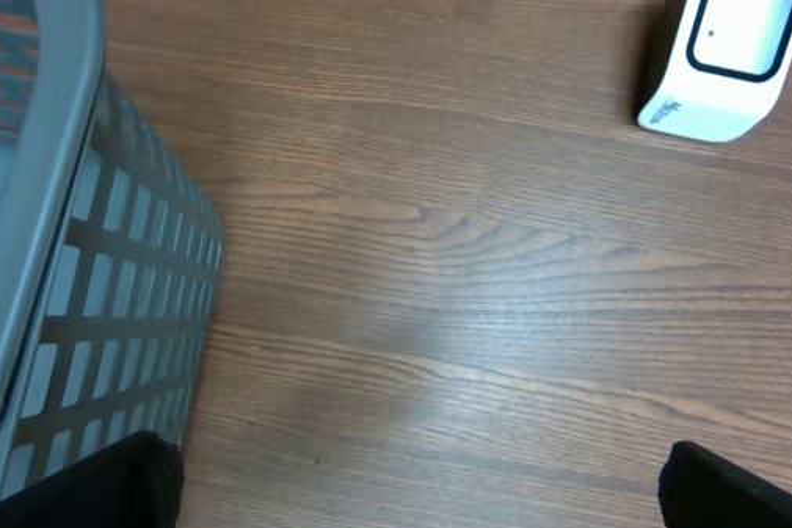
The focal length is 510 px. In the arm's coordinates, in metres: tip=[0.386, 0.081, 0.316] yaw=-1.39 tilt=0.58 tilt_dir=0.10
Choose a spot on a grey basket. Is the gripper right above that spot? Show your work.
Grey basket: at (49, 245)
Spot straight below the gripper: (396, 371)
Error right in the image ≈ -0.099 m
Error up in the image ≈ 0.048 m
Image right, in the arm's axes = (cos(yaw), sin(yaw)) = (cos(-1.39), sin(-1.39)) = (0.180, -0.984)
Image up, in the arm's axes = (-sin(yaw), cos(yaw)) = (0.984, 0.180)
Move = error right × image right + error up × image up = -0.099 × (0.180, -0.984) + 0.048 × (0.984, 0.180) = (0.029, 0.106) m
Target = tip + move = (0.386, 0.081) + (0.029, 0.106) = (0.415, 0.187) m
Distance to move = √(0.029² + 0.106²) = 0.110 m
Lined up (within 0.02 m)? 0.110 ≥ 0.02, so no
